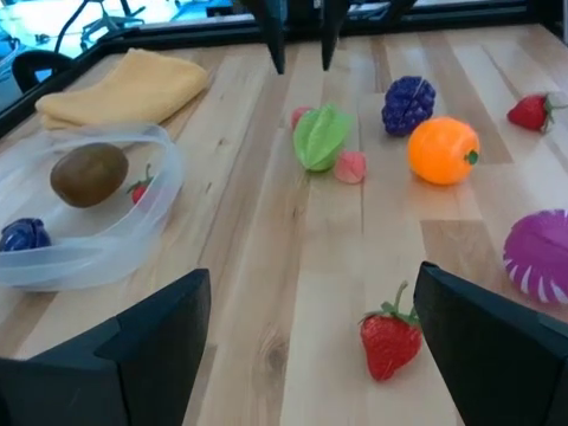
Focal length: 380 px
* **true width of the brown kiwi at pixel <88, 173> (cm):** 6.5
* **estimated depth of the yellow-orange cloth at pixel <154, 82> (cm):** 48.9
* **estimated depth of the brown kiwi at pixel <88, 173> (cm):** 31.4
